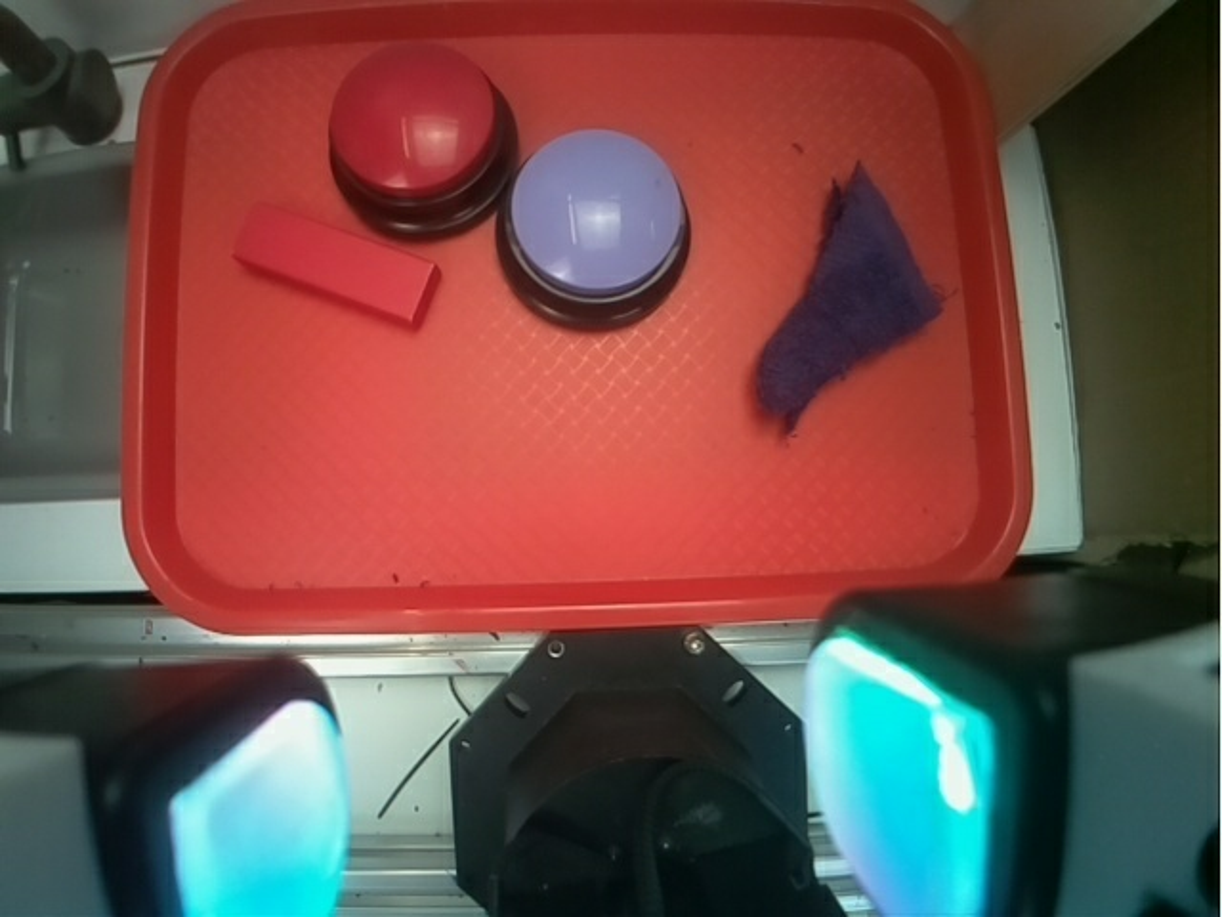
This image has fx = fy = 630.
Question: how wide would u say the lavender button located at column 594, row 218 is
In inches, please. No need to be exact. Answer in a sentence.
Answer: Side to side, the width of the lavender button located at column 594, row 218 is about 3 in.

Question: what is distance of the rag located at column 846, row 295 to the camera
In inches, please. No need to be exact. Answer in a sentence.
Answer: The distance between the lens and the rag located at column 846, row 295 is 11 in.

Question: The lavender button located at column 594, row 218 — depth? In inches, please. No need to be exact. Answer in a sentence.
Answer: The distance from the camera to the lavender button located at column 594, row 218 is 10 in.

